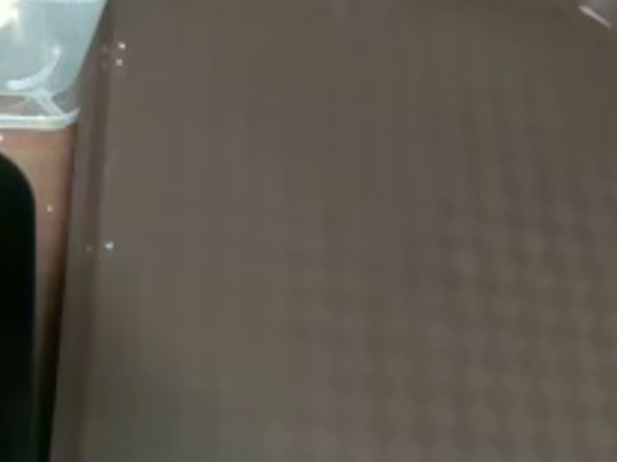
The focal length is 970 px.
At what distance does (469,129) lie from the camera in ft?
1.594

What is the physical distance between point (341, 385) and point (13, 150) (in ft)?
0.533

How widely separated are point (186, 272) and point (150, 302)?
0.069 feet

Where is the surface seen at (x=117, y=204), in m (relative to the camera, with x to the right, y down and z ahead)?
(-0.078, -0.011, 0.392)

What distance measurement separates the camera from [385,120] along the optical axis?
0.468m

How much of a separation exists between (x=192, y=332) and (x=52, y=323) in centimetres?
5.5

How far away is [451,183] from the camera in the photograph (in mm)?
466

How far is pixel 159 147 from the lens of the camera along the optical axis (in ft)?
1.354

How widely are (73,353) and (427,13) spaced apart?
26.1 centimetres

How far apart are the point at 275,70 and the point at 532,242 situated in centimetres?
13.8

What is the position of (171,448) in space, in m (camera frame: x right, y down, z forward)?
(-0.050, 0.080, 0.351)

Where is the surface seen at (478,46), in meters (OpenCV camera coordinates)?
(0.078, -0.088, 0.515)

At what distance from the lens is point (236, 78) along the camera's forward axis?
44.7 cm

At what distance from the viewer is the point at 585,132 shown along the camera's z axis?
51.4 cm

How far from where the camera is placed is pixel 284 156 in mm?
437

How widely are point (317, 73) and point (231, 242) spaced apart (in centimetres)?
10.4

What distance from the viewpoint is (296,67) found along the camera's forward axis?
46.4 cm

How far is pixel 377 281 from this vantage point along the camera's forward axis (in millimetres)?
423
